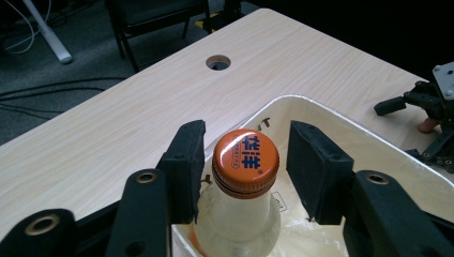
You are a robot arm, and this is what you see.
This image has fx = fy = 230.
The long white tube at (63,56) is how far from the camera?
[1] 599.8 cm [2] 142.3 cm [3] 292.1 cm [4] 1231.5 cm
2
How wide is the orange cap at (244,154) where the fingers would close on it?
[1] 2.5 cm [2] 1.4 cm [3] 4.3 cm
1
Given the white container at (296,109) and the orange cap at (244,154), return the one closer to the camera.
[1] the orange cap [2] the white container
1
